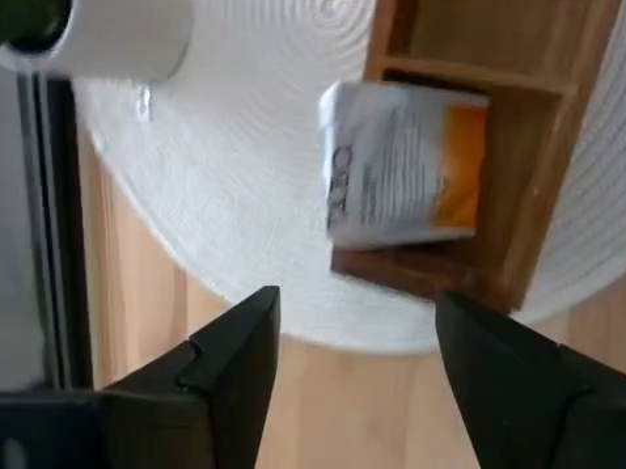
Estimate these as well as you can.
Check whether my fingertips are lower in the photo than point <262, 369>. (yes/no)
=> No.
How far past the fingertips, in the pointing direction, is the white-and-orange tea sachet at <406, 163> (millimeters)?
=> Approx. 67 millimeters.
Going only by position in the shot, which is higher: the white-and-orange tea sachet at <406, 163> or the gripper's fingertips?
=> The white-and-orange tea sachet at <406, 163>.
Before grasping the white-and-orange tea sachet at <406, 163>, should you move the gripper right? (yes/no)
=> Yes.
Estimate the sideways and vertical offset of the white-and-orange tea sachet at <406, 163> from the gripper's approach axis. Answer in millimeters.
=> 20 millimeters to the right / 26 millimeters up.
